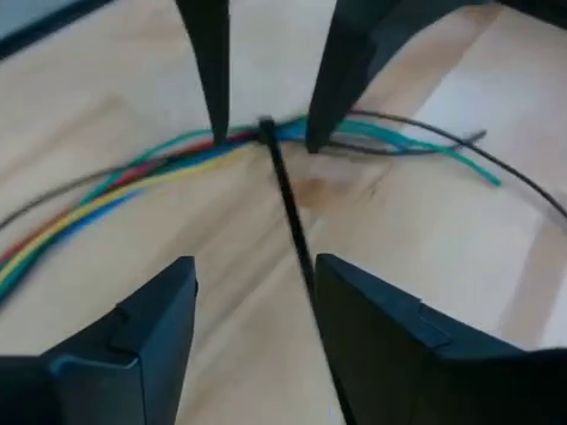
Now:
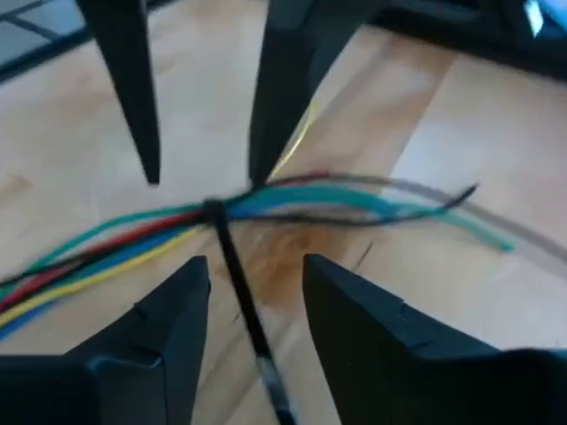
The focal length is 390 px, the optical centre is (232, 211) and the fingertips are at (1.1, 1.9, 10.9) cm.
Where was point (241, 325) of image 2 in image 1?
[282, 216]
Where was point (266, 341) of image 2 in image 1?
[302, 231]
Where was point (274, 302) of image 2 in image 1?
[308, 205]
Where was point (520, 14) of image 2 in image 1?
out of view
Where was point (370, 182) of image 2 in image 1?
[395, 120]
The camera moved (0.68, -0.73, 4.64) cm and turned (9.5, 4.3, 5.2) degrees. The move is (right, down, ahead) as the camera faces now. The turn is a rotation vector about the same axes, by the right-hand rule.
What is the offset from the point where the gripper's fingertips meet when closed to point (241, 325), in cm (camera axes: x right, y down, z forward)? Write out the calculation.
Same point in image 1: (282, 216)
Lens distortion: small
Without the rotation = (282, 216) rotated by (-9.5, -4.3, -5.2) degrees = (256, 278)
Shift in y = 278 - 325 = -47 px
Pixels from centre = 278 - 211 = 67 px
Depth = (focal length * move down - pixels from centre * move ahead) / shift = (390 * (-0.73) - 67 * 4.64) / (-47) = (-284.7 - 310.88) / (-47) = -595.58 / (-47) = 12.7 cm
Right of the camera = (x - centre x) * depth / focal length = (241 - 232) * 12.7 / 390 = 0.3 cm
Down from the camera = (y - centre y) * depth / focal length = (325 - 211) * 12.7 / 390 = 3.7 cm
Offset = (right, down, depth) - fingertips = (0.3, 3.7, 12.7) - (1.1, 1.9, 10.9) = (-0.8, 1.8, 1.8) cm
Is that point where the fingertips would close? no
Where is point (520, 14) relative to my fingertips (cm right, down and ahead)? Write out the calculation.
Same point in image 1: out of view, so can't triangulate
Depth by eye: about 23.6 cm
Right of the camera: about 17.7 cm
Down from the camera: about -12.1 cm
Offset = (right, down, depth) - fingertips = (17.7, -12.1, 23.6) - (1.1, 1.9, 10.9) = (16.6, -14.0, 12.7) cm
Is that point where the fingertips would close? no
